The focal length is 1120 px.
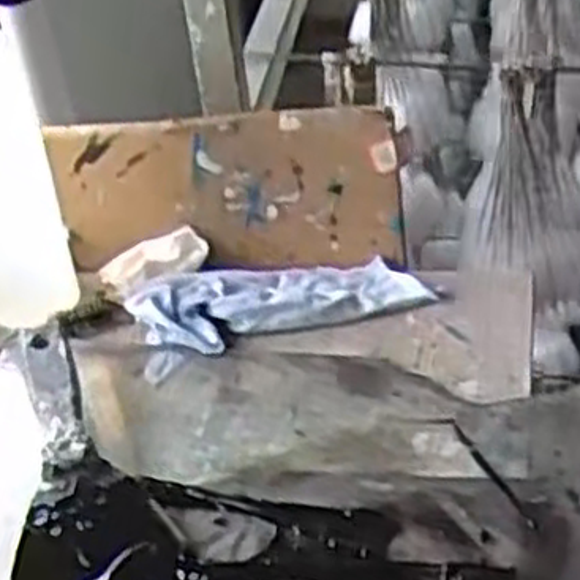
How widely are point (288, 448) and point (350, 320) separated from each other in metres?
0.12

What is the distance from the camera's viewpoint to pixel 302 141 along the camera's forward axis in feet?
2.42

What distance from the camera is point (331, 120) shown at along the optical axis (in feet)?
2.40

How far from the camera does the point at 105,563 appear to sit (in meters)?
0.57

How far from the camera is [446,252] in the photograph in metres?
1.49

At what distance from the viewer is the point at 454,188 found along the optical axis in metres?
1.84

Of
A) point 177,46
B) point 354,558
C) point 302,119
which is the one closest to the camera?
point 354,558

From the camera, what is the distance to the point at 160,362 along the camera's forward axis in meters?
0.71

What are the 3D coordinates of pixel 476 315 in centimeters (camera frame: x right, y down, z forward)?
(11.7, 1.6, 70.6)

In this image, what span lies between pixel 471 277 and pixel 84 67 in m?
0.40

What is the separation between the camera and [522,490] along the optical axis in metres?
0.58

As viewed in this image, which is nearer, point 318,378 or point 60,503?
point 60,503

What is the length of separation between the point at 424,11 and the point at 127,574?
982mm

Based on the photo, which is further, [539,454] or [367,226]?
[367,226]

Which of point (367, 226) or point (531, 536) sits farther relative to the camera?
point (367, 226)

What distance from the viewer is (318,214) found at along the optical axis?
0.77 m

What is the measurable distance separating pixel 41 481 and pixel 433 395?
0.741 ft

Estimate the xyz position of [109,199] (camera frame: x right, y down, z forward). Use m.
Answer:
(-0.126, -0.063, 0.787)

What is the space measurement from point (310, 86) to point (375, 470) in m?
0.43

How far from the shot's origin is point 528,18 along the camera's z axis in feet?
3.73

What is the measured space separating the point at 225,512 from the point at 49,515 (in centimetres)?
9.3

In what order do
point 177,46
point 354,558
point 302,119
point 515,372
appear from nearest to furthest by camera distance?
point 354,558
point 515,372
point 302,119
point 177,46

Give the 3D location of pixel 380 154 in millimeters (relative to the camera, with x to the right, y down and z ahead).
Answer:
(59, -88, 734)
